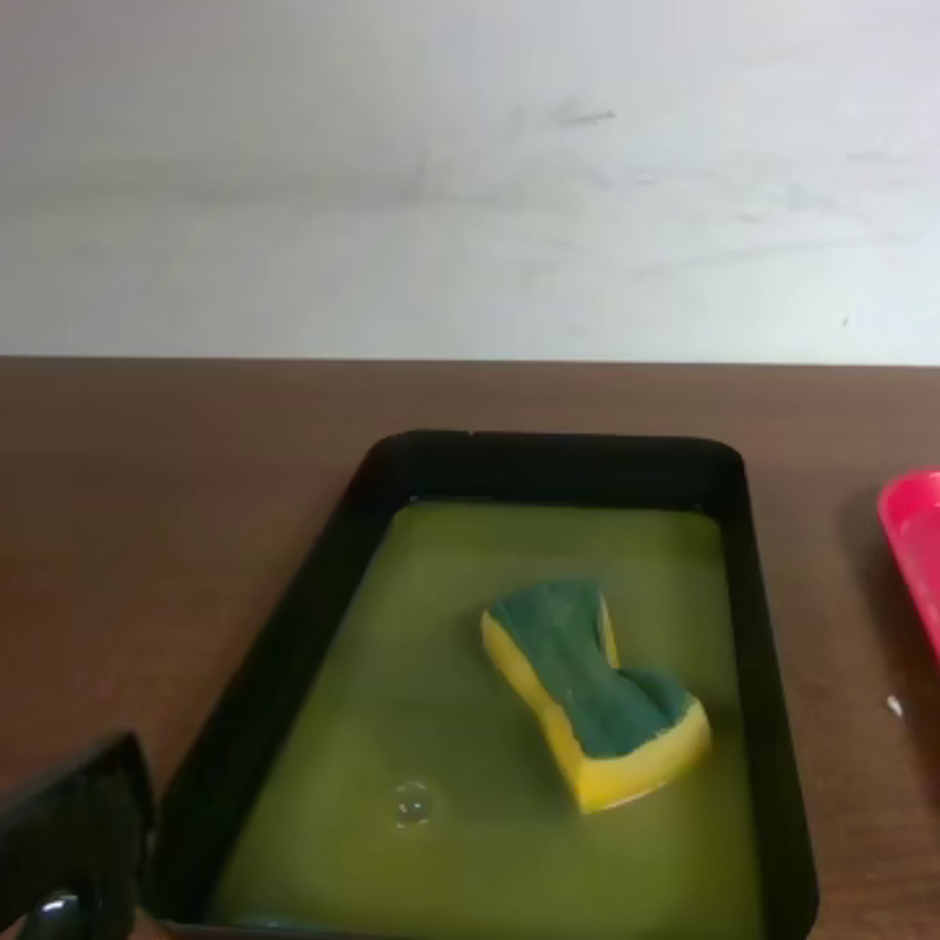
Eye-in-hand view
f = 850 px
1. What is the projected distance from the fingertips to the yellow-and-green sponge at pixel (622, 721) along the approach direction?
Something like 149mm.
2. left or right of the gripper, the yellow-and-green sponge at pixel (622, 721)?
For the yellow-and-green sponge at pixel (622, 721), it's right.
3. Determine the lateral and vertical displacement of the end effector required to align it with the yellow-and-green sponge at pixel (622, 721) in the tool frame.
Shift 16mm to the right and 130mm down.
